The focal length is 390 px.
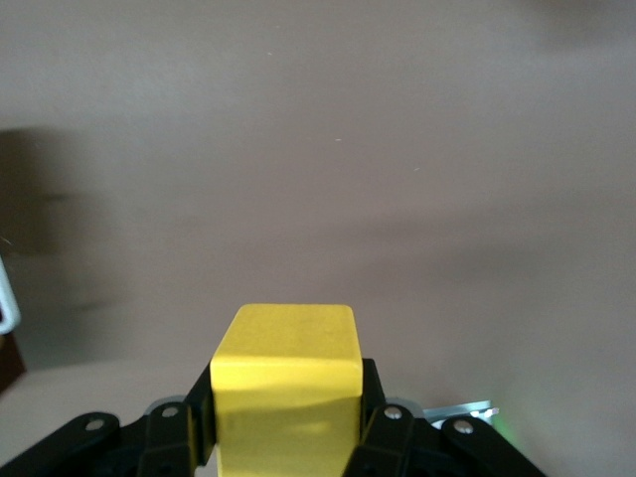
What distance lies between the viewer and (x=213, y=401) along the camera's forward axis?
0.433ft

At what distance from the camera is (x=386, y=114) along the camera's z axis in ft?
1.767

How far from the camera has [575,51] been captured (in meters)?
0.534

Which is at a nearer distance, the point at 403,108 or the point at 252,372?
the point at 252,372

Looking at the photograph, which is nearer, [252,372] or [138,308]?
[252,372]

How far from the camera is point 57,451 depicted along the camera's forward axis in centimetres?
9.7

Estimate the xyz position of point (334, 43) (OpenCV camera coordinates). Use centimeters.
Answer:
(1.9, -26.3, 51.0)

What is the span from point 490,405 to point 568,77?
1.797 ft

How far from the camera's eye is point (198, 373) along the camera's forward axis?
622mm

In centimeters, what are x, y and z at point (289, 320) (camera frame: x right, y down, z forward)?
(-1.2, 3.3, 15.6)

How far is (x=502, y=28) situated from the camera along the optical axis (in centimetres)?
52.0

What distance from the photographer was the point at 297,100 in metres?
0.526

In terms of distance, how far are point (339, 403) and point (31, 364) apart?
671 millimetres

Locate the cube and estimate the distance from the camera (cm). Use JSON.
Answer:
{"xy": [286, 383], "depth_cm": 12.8}

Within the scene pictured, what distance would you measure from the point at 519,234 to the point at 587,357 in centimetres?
27.5

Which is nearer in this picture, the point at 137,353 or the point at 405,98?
the point at 405,98

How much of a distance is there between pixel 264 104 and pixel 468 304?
0.441 metres

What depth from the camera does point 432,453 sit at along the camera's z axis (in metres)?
0.104
